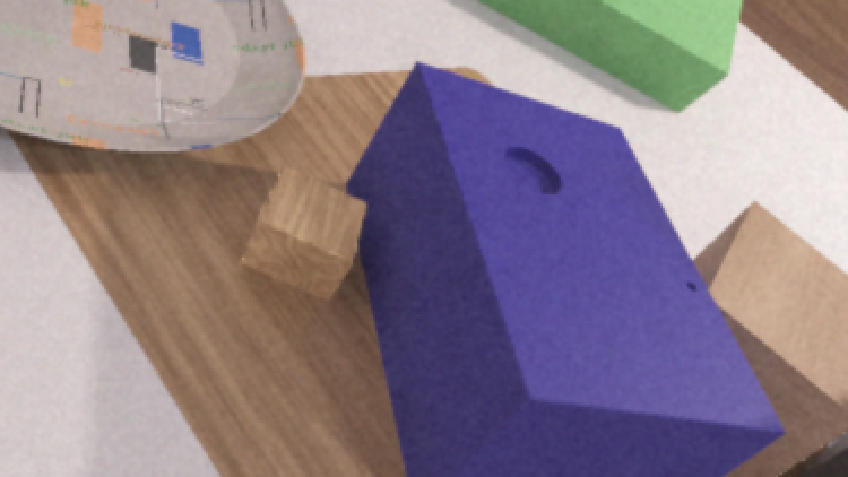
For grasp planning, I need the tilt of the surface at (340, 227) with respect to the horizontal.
roughly 0 deg
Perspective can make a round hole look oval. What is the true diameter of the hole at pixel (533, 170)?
roughly 2.3 centimetres
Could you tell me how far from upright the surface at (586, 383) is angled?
roughly 90 deg
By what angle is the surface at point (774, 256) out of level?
roughly 0 deg
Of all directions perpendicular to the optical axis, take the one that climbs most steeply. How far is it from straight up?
roughly 36 deg
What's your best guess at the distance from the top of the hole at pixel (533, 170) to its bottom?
roughly 0.5 centimetres
